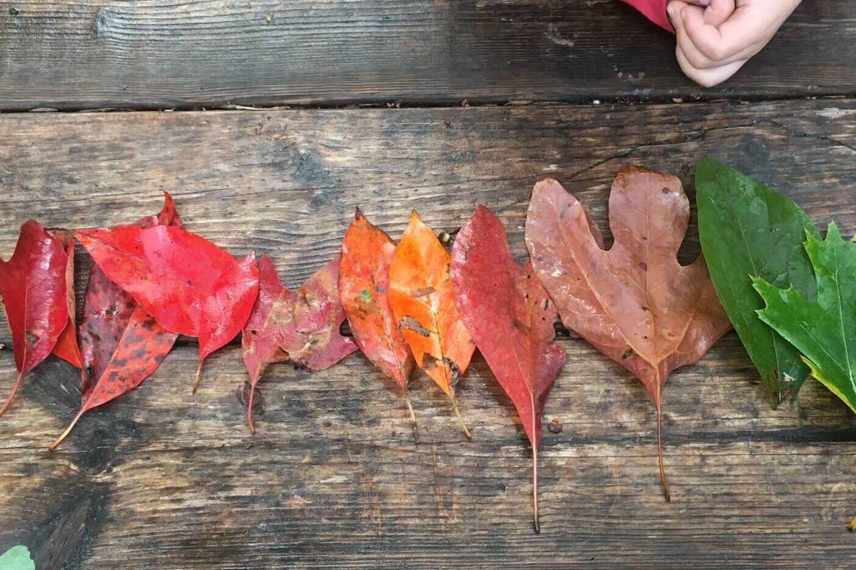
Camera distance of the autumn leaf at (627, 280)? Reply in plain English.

0.575 meters from the camera.

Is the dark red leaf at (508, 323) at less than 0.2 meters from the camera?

no

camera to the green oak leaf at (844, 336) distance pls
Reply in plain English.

About 0.558 meters from the camera.

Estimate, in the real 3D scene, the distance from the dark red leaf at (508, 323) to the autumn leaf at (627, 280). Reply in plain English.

Roughly 0.066 meters.

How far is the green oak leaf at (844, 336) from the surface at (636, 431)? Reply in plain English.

Estimated: 0.115 meters.

